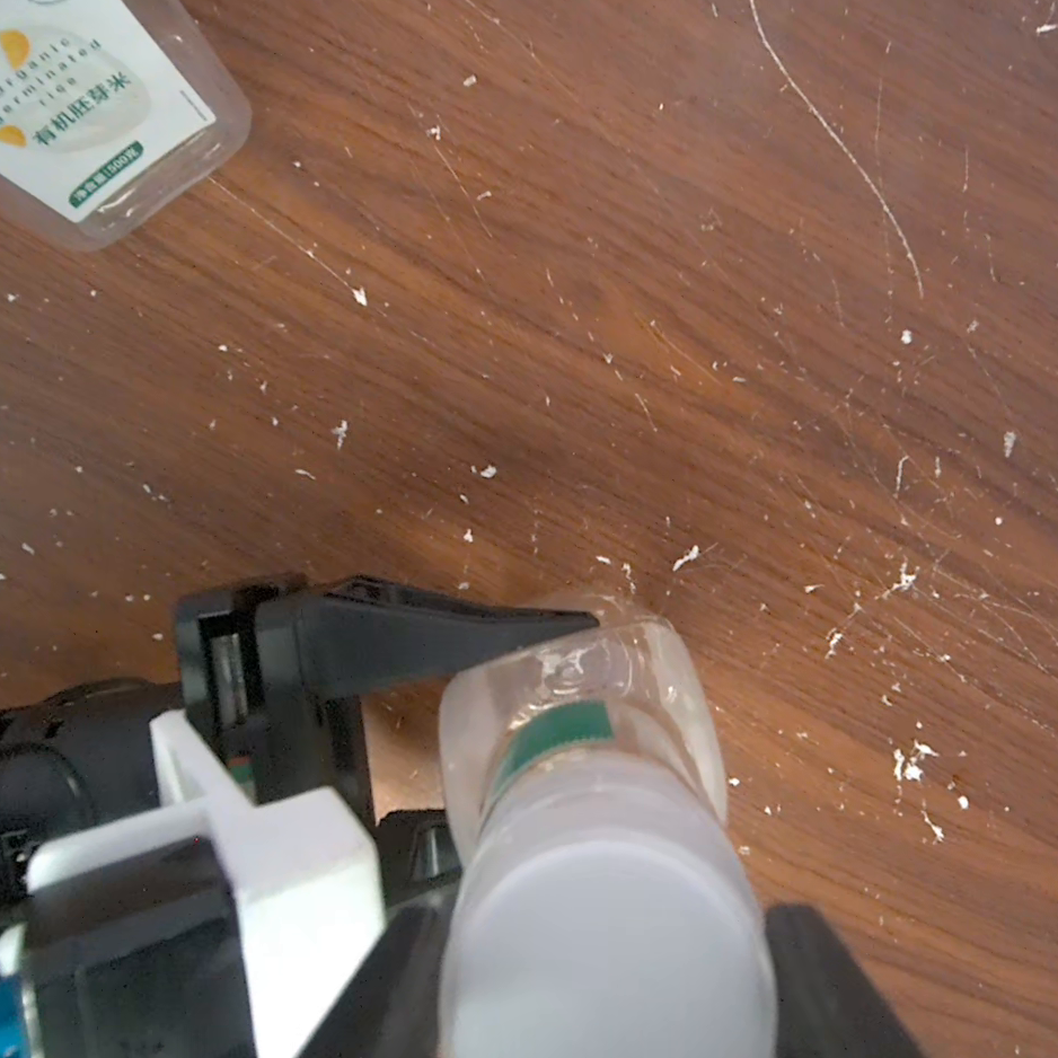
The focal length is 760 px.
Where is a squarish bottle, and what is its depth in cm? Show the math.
Location: (607, 987)
Edges: (459, 891), (751, 891)
Apparent size = 751 − 459 = 292 px
True size ≈ 3.3 cm
Distance = focal length × true size / apparent size = 760 × 3.3 / 292 = 8.6 cm
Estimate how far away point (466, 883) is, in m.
0.092
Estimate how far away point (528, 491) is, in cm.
29.6
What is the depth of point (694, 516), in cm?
30.1
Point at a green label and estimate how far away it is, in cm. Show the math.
Location: (133, 151)
Edges: (70, 202), (141, 145)
Apparent size = √((141 − 70)² + (202 − 145)²) = 91 px
True size ≈ 3.0 cm
Distance = focal length × true size / apparent size = 760 × 3.0 / 91 = 25.1 cm
